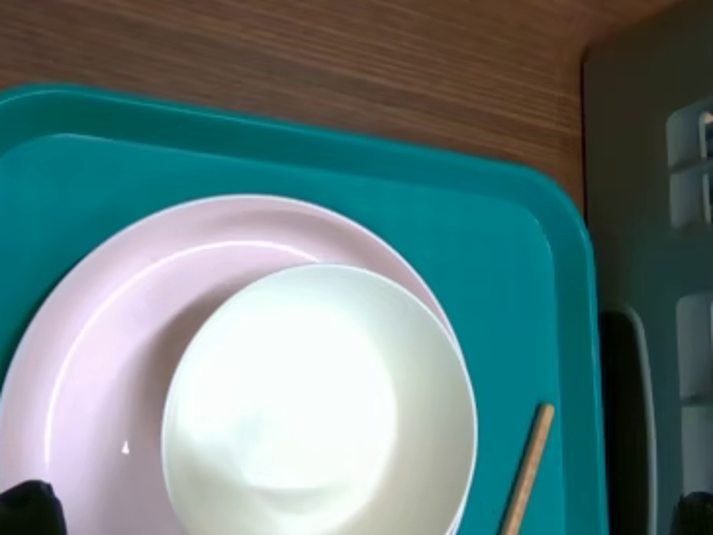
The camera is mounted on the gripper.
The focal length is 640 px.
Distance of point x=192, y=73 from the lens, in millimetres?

281mm

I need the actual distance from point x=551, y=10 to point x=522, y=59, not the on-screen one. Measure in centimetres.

4.5cm

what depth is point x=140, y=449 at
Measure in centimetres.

23.5cm

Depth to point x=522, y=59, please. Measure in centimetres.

36.7cm

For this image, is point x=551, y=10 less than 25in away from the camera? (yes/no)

yes

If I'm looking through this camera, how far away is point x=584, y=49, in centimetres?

39.1cm

